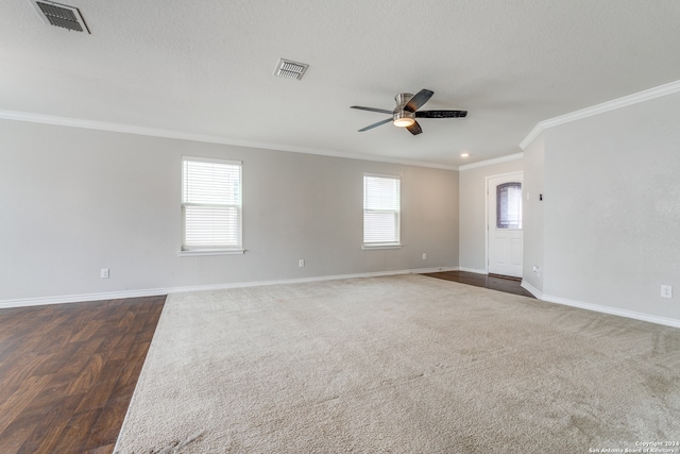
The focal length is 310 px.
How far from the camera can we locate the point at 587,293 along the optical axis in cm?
383

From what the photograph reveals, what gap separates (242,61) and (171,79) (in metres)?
0.88

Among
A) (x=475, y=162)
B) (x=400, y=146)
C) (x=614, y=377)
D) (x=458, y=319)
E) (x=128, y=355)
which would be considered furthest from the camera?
(x=475, y=162)

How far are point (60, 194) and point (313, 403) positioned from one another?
4630mm

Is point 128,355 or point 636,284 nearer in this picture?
point 128,355

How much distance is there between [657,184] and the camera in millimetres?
3287

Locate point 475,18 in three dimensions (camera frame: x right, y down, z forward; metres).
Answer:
(0.94, -1.45, 2.12)

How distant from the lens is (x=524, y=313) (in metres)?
3.58

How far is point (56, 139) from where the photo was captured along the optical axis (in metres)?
4.17

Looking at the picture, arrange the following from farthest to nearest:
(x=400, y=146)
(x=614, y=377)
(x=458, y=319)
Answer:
1. (x=400, y=146)
2. (x=458, y=319)
3. (x=614, y=377)

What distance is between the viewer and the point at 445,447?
1406 mm

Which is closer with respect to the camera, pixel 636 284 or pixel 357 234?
pixel 636 284

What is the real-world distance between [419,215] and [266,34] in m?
5.24

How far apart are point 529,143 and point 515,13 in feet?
11.5

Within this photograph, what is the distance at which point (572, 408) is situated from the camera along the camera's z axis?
171 centimetres

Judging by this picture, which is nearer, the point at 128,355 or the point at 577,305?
the point at 128,355

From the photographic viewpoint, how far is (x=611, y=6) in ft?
6.57

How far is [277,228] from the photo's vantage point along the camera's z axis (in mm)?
5453

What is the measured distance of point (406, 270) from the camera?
670 centimetres

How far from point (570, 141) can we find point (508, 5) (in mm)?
2833

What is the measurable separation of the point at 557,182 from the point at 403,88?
266 centimetres

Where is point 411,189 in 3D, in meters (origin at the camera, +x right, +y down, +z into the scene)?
(1.59, -0.82, 6.76)

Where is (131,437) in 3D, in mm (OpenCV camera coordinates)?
(-1014, 1021, 1483)
